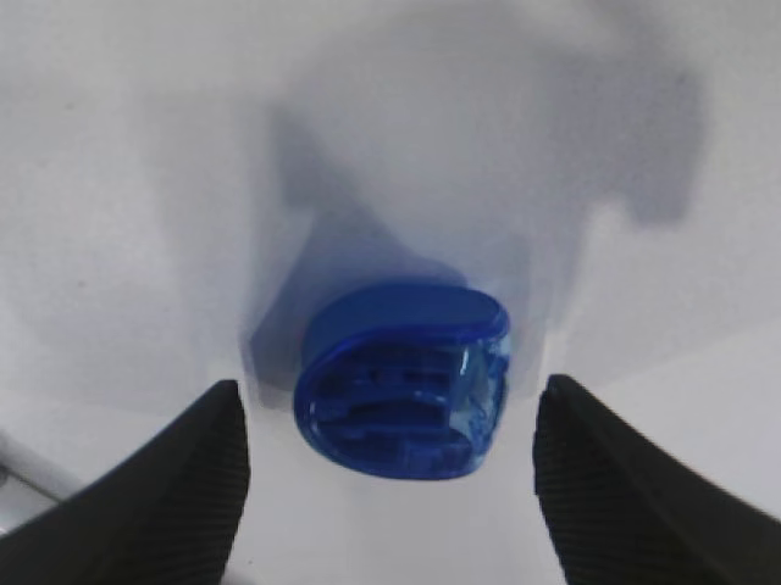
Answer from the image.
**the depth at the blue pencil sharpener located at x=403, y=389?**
Around 11 centimetres.

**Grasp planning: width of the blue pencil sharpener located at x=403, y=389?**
4 centimetres wide.

